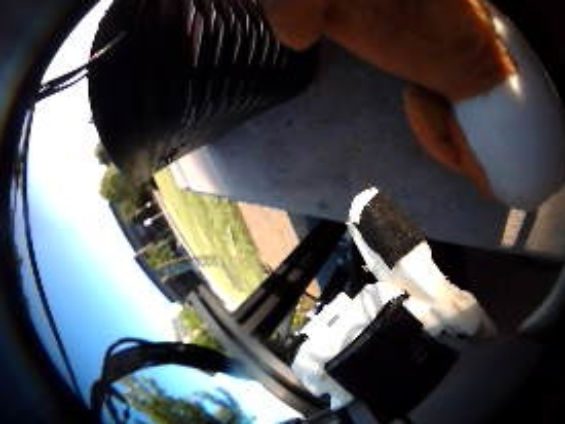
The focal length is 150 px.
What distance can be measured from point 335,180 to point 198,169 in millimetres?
359

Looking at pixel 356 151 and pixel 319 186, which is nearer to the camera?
pixel 356 151

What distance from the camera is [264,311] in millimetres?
188

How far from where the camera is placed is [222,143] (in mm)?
237

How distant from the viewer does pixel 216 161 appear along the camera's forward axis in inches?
11.10

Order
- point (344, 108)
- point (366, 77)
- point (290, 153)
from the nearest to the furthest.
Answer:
point (366, 77)
point (344, 108)
point (290, 153)

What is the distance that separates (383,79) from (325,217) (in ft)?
0.500

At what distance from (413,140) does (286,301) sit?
236 mm

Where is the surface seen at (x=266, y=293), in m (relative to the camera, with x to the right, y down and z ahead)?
(-0.025, 0.118, 0.213)

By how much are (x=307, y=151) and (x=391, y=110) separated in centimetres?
8.7

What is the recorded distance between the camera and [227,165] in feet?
0.870

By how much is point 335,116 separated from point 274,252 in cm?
155.4

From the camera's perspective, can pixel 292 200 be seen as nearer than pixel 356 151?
No

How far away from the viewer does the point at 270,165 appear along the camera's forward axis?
0.647 ft

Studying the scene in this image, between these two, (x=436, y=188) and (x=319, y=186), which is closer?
(x=436, y=188)

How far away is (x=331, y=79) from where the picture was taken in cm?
9.5

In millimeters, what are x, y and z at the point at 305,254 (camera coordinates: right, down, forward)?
(38, 72, 258)

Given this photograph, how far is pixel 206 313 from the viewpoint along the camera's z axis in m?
0.240

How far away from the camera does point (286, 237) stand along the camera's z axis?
1.268 meters

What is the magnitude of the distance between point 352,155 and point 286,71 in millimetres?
85

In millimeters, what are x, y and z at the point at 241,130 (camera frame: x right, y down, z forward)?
(-57, -110, 194)

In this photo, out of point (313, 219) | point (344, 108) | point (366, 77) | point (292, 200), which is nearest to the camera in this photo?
point (366, 77)

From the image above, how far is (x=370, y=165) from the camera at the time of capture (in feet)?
0.384
